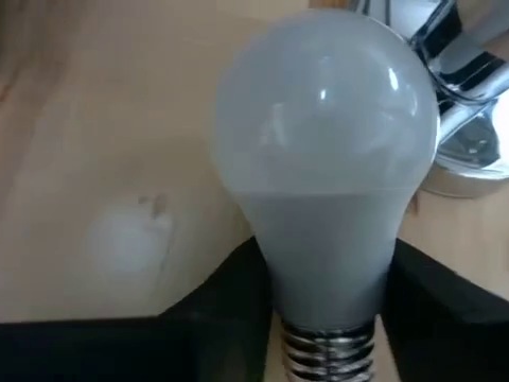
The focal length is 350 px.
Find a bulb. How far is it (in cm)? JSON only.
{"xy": [326, 137], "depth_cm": 6.9}
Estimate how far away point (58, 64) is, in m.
0.11
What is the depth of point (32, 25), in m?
0.11
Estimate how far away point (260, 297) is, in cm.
7.6
